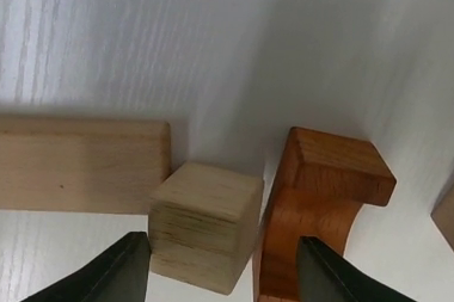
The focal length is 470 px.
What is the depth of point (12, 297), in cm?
19.8
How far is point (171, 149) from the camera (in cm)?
16.5
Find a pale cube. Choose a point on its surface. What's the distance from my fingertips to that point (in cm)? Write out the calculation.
Where the fingertips would meet: pixel (218, 248), depth: about 14.9 cm
Pale cube: pixel (204, 221), depth: about 14.2 cm
Forward = object depth - fingertip depth = 14.2 - 14.9 = -0.7 cm
Right of the fingertips: about -0.4 cm
Down from the fingertips: about -0.9 cm
Total distance = sqrt(forward^2 + right^2 + down^2) = sqrt((-0.7)^2 + (-0.4)^2 + (-0.9)^2) = 1.2 cm
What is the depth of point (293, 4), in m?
0.142
